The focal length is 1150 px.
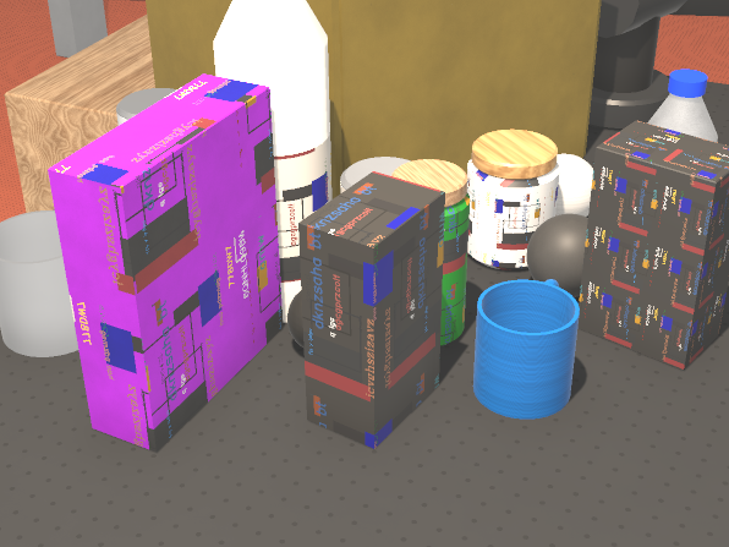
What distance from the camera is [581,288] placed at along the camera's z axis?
93.5cm

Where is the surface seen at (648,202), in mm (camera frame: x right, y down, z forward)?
(210, -52, 860)

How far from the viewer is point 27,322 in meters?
0.91

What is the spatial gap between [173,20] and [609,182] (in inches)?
19.51

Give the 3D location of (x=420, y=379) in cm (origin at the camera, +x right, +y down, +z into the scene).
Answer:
(4.1, 7.9, 85.8)

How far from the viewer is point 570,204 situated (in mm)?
1064

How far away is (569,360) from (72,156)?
382 mm

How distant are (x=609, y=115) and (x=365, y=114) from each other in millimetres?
387

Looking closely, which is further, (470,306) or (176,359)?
(470,306)

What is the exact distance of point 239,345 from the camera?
35.31 inches

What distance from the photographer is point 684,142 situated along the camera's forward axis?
0.87 meters

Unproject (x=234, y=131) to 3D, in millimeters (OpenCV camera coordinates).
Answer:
(-93, -101, 815)

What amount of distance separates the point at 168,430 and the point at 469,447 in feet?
0.72

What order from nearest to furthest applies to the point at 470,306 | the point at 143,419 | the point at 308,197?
the point at 143,419
the point at 308,197
the point at 470,306

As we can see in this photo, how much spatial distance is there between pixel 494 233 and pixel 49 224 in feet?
1.26

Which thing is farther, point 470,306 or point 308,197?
point 470,306

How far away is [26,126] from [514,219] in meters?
1.88

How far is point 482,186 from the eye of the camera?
1.00m

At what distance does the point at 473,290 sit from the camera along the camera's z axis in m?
1.01

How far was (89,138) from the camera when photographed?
2551mm

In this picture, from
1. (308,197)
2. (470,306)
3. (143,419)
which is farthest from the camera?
(470,306)

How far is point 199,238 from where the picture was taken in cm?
80.8

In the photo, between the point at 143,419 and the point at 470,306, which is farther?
the point at 470,306
